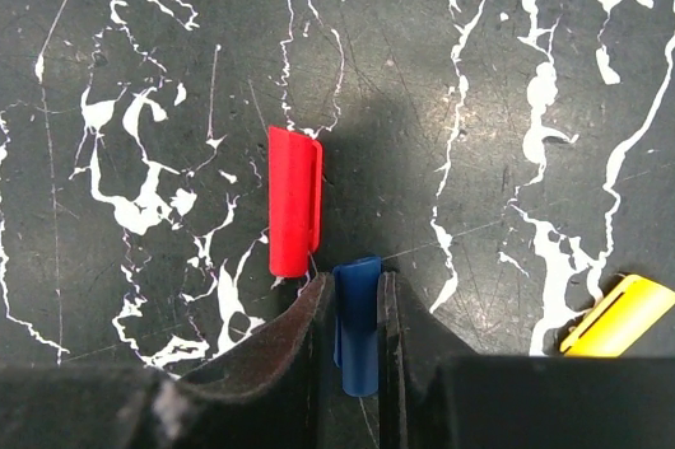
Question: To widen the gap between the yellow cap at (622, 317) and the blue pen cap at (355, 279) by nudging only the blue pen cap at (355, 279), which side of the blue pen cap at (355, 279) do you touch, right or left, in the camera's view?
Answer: right

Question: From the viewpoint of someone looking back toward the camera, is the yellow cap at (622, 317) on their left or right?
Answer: left

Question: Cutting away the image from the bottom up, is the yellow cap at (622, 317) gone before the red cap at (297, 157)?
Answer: yes

